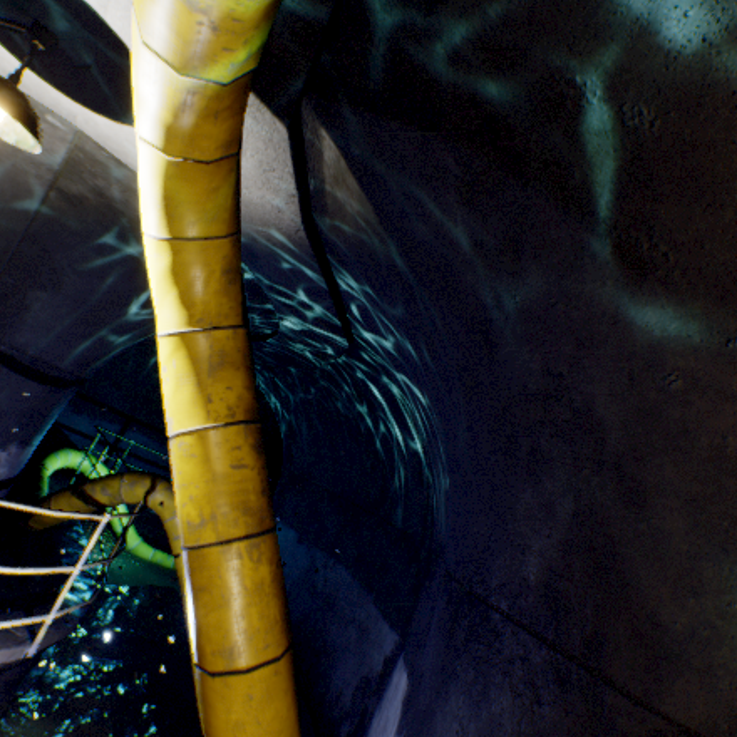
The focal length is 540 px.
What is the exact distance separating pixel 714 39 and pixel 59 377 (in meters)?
5.89

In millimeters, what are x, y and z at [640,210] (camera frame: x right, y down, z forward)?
(724, -421, 1459)

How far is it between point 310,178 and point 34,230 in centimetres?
286

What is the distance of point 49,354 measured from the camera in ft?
17.0

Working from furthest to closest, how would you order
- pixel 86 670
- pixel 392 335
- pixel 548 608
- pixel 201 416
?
pixel 86 670 → pixel 392 335 → pixel 201 416 → pixel 548 608

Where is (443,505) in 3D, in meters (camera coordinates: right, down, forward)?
(0.65, 1.21, 4.74)

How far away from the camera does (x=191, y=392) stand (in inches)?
91.8

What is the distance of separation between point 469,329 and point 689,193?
46.1 inches

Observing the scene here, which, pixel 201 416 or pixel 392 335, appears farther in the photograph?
pixel 392 335

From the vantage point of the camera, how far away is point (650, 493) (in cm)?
161

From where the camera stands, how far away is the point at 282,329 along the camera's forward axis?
6.35 m

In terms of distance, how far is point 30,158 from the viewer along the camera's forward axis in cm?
399

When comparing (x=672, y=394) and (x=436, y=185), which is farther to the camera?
(x=436, y=185)

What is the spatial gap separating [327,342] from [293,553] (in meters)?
5.07

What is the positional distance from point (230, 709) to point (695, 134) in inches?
97.9

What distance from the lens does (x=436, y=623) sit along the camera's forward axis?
10.3 feet

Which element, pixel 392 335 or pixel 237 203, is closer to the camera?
pixel 237 203

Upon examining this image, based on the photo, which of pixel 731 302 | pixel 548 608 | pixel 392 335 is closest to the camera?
pixel 731 302

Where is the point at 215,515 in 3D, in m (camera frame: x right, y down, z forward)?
(-0.65, 0.62, 2.23)

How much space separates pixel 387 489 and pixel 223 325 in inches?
213

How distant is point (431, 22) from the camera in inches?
65.8

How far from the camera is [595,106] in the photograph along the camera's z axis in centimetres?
143

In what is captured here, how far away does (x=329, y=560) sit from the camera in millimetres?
8507
